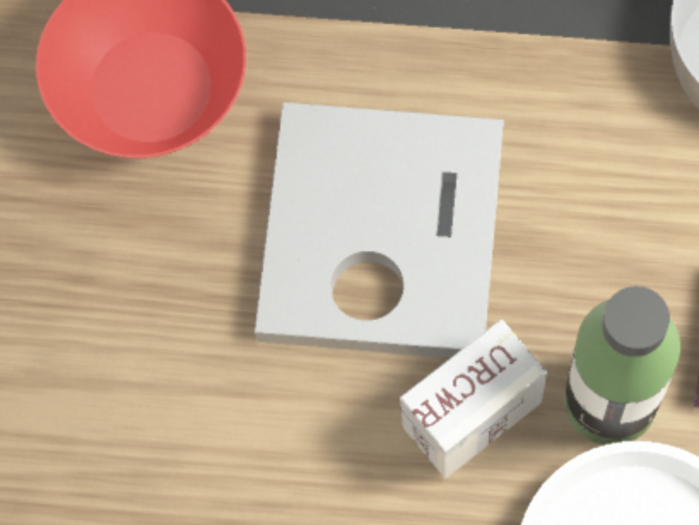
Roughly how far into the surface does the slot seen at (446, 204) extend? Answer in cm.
1.5
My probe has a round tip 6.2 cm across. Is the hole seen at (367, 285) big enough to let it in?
no
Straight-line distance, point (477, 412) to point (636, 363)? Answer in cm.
9.4
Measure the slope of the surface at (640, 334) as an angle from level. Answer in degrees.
0
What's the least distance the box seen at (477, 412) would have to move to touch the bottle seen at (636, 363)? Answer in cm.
1.2
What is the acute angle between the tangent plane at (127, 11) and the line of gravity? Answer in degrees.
38
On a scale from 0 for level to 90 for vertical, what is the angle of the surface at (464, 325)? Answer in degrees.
0
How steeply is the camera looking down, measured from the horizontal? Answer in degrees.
70
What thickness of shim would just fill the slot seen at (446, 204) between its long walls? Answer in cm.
0.8
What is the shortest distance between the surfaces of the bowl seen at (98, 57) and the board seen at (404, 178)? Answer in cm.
2.7
